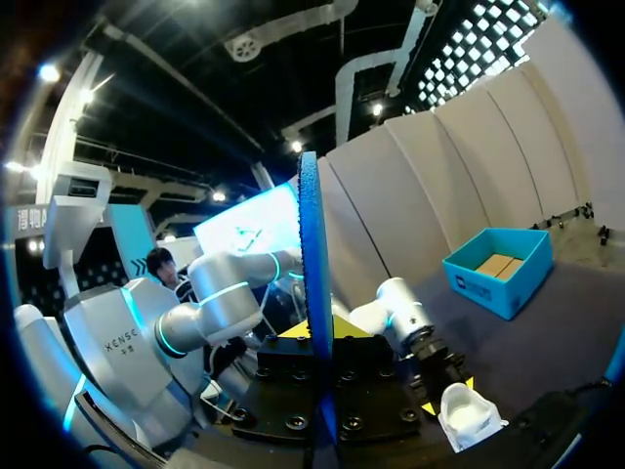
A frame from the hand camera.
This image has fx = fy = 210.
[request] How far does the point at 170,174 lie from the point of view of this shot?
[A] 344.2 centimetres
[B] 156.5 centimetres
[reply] A
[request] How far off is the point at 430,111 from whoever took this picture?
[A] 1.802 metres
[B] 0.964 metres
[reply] A
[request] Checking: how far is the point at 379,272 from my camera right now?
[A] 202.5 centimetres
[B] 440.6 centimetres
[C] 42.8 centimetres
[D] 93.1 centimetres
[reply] A
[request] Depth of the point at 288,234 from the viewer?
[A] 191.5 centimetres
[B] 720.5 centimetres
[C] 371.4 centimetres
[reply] A
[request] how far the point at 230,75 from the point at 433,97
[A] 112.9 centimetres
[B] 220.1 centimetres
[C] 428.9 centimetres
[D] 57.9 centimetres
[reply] C
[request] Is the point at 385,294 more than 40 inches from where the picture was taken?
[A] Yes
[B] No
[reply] B
